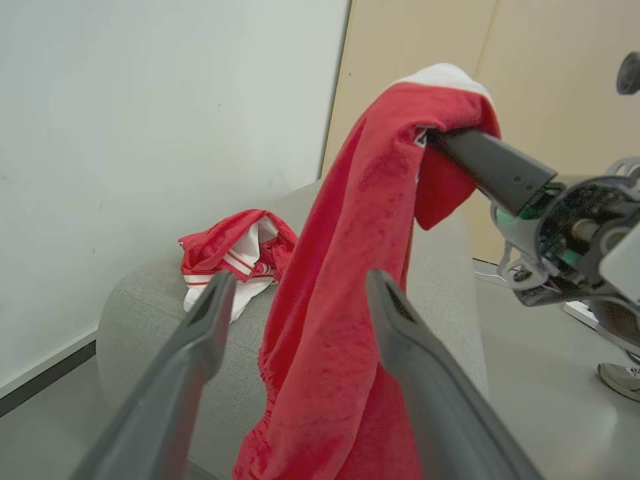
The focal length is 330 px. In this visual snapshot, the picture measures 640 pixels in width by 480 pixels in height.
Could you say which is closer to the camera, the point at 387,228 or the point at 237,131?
the point at 387,228

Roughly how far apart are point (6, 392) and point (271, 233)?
0.587 metres

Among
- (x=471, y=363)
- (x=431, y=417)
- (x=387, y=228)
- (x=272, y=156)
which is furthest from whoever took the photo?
(x=272, y=156)

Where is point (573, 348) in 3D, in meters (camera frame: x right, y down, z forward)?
(0.827, 0.354, 1.080)

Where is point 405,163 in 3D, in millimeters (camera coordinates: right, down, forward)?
(38, -35, 152)

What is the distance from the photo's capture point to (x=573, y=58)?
4.290 ft

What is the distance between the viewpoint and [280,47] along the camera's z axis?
109.7 cm

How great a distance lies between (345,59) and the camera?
1.536 m

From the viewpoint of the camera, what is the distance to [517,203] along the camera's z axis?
0.170 m

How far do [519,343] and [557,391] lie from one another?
0.198 m

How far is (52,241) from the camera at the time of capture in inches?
21.69

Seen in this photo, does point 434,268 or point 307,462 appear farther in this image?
point 434,268

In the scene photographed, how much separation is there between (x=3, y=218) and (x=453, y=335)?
714 mm

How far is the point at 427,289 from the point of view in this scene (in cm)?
55.2

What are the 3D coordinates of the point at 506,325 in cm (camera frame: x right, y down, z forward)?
(64.9, 29.8, 116.1)

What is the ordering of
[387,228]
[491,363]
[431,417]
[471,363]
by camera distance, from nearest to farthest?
[431,417] → [387,228] → [471,363] → [491,363]

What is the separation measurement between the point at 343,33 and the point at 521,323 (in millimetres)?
1485

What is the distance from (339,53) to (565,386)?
5.276 ft

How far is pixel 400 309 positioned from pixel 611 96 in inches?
68.72

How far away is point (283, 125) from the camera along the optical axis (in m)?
1.284

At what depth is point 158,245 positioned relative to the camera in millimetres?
814

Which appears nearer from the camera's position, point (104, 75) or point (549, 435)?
point (104, 75)

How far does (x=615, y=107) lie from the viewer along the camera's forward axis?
1.322 metres
